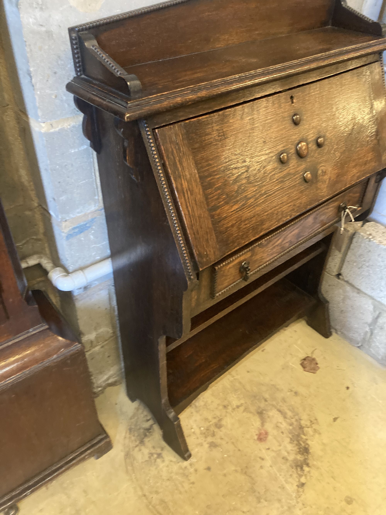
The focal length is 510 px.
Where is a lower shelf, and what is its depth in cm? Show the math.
Location: (231, 340)
Endpoints: (168, 388), (299, 289)
Apparent size = √((299 − 168)² + (388 − 289)²) = 164 px
Physical size ≈ 52.0 cm
Distance = focal length × physical size / apparent size = 510 × 52.0 / 164 = 161.7 cm
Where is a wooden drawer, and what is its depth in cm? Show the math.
Location: (282, 241)
Endpoints: (212, 285), (367, 181)
Apparent size = √((367 − 212)² + (285 − 181)²) = 187 px
Physical size ≈ 44.9 cm
Distance = focal length × physical size / apparent size = 510 × 44.9 / 187 = 122.5 cm
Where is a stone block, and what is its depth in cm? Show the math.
Location: (66, 169)
Endpoints: (55, 126), (78, 215)
Apparent size = √((78 − 55)² + (215 − 126)²) = 92 px
Physical size ≈ 21.3 cm
Distance = focal length × physical size / apparent size = 510 × 21.3 / 92 = 118.1 cm
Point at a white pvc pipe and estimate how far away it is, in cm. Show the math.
Location: (73, 276)
Endpoints: (21, 266), (110, 273)
Apparent size = √((110 − 21)² + (273 − 266)²) = 89 px
Physical size ≈ 22.9 cm
Distance = focal length × physical size / apparent size = 510 × 22.9 / 89 = 131.2 cm
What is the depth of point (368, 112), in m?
1.325
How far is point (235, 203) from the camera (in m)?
1.072
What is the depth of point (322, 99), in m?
1.214
